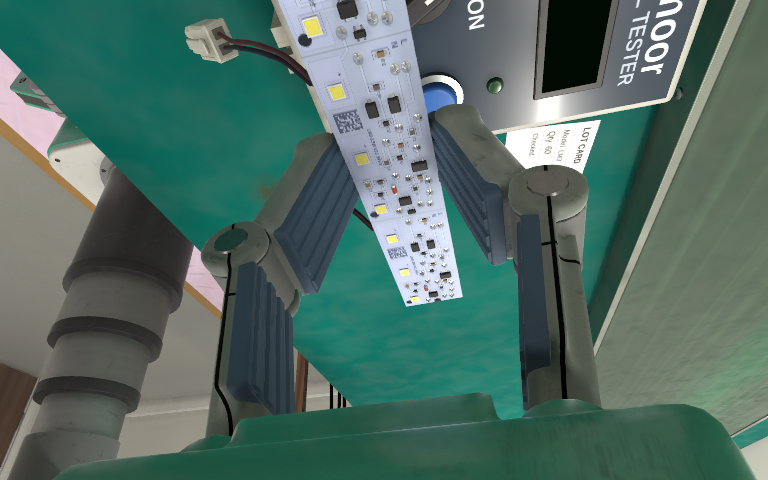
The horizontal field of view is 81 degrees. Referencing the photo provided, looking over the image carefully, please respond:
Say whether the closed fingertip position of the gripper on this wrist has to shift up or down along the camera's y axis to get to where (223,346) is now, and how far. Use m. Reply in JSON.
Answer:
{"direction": "down", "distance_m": 0.037}

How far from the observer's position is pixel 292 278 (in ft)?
0.360

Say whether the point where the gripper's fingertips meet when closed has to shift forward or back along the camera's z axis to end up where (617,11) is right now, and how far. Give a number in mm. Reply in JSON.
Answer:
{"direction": "forward", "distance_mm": 61}

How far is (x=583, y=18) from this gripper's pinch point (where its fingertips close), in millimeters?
124

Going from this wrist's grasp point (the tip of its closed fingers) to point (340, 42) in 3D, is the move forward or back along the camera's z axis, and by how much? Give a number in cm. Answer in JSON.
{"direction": "back", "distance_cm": 2.7}

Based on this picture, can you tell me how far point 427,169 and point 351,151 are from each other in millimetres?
23

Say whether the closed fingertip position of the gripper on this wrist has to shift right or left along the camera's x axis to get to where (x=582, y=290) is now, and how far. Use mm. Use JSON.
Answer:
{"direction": "right", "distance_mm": 32}

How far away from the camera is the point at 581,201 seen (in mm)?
84

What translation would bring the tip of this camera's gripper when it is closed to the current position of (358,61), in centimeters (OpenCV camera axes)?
(-0.8, -2.1, -2.5)

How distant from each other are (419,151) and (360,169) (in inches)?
0.70

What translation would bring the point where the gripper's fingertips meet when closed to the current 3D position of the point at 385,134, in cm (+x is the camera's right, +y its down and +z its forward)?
(-0.2, -1.0, -0.6)

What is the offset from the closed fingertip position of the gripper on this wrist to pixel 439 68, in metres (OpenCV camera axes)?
(0.023, -0.059, 0.079)

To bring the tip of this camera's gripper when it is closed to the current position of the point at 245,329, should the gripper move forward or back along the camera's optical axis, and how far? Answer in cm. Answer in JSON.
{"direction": "back", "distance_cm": 4.5}

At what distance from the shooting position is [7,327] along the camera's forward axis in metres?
2.142

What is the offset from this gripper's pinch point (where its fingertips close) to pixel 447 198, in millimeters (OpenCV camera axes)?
(49, -15, 237)

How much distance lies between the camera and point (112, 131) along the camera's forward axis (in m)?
0.296

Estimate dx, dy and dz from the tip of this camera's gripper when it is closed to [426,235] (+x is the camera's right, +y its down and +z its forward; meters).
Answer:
(0.013, 0.017, 0.032)

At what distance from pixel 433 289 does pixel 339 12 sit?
4.75 inches

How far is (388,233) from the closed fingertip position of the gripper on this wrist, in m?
0.034

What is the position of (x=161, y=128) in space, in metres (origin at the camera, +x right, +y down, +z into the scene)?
(-0.146, -0.073, 0.295)
